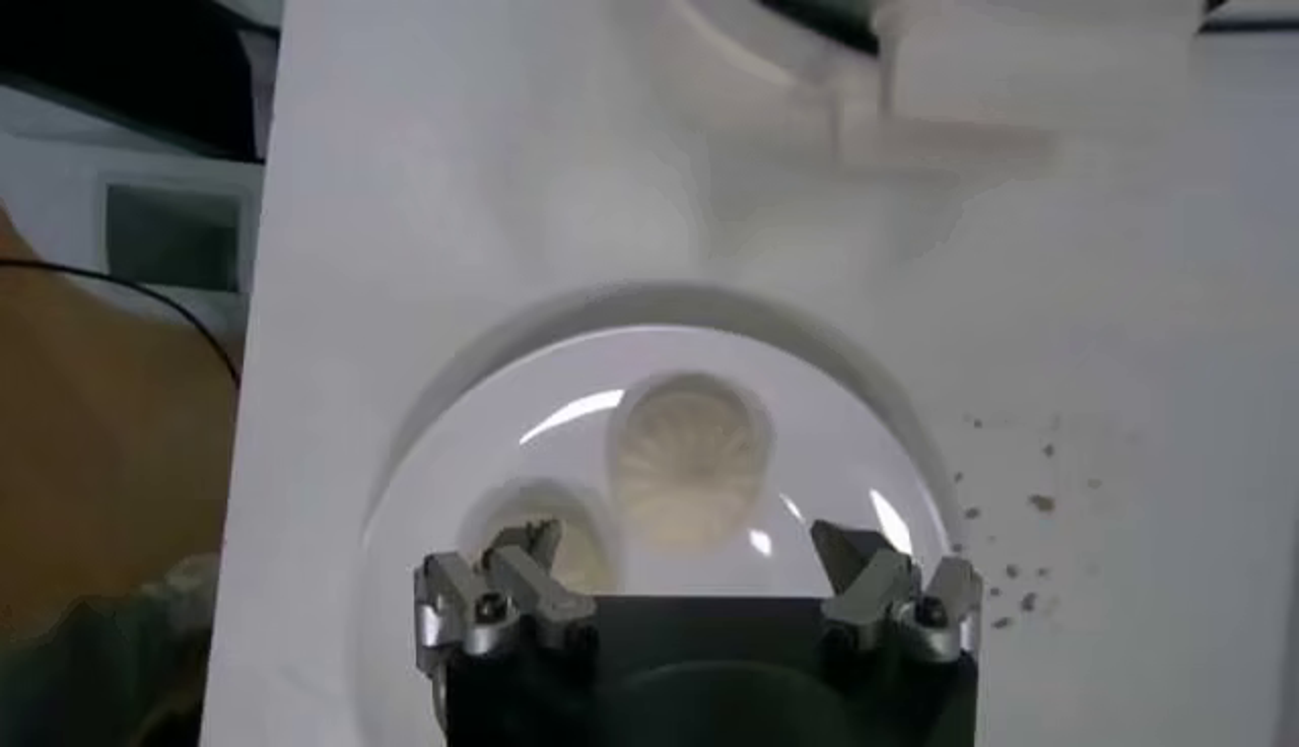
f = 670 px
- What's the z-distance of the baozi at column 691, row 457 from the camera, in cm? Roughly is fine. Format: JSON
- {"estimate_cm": 35}
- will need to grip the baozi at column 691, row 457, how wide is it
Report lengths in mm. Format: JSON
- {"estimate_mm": 84}
